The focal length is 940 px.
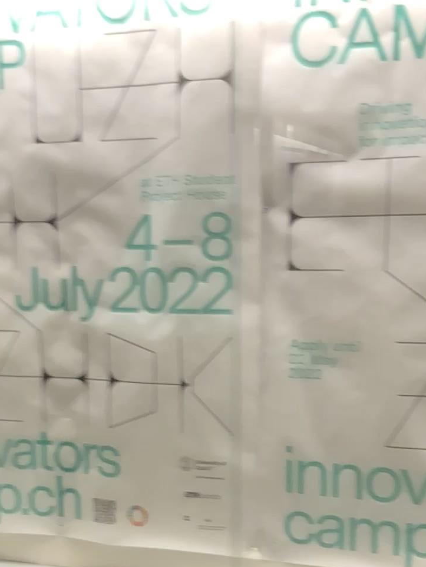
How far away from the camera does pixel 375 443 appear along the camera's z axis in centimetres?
184

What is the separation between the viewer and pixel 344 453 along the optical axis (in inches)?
73.3

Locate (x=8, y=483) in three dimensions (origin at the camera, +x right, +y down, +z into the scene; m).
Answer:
(-0.47, 0.46, 2.11)

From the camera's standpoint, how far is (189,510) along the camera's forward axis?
197 centimetres

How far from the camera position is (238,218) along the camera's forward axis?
1.90 meters

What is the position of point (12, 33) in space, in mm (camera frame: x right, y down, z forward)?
(-421, -523, 2025)

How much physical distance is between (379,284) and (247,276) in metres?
0.26

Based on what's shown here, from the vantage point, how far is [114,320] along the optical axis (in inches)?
78.6

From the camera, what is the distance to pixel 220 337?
192 centimetres

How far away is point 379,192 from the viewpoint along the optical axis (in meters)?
1.81

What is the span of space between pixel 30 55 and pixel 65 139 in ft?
0.62

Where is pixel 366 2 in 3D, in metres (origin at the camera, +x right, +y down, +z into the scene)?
(0.28, -0.51, 1.80)

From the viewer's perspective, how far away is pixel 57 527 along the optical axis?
2.08 m

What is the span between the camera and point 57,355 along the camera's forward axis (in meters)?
2.04
